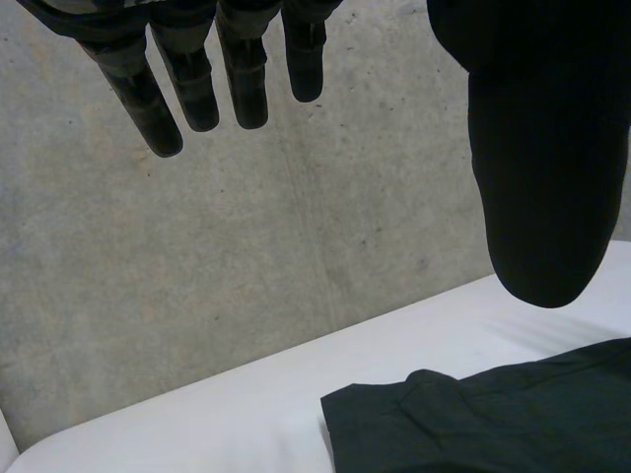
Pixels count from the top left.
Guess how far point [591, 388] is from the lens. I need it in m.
0.386 m.
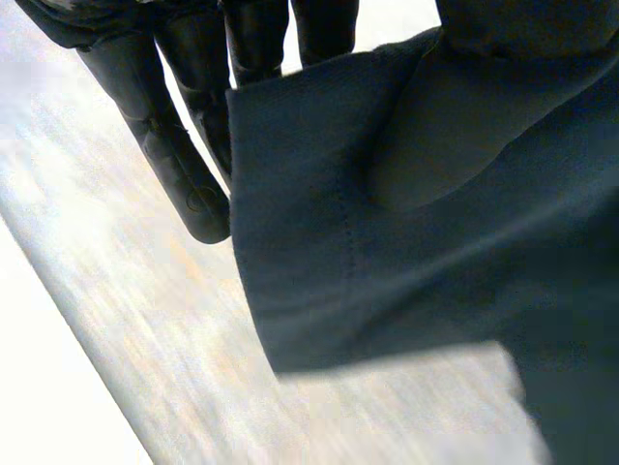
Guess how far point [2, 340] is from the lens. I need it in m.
0.589 m.
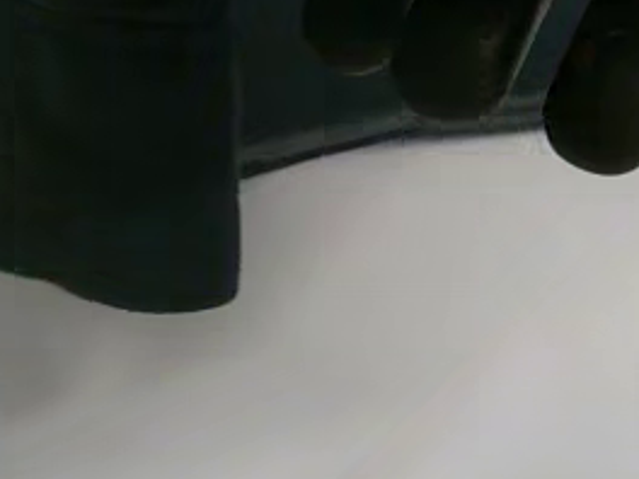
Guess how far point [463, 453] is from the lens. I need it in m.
0.309 m.
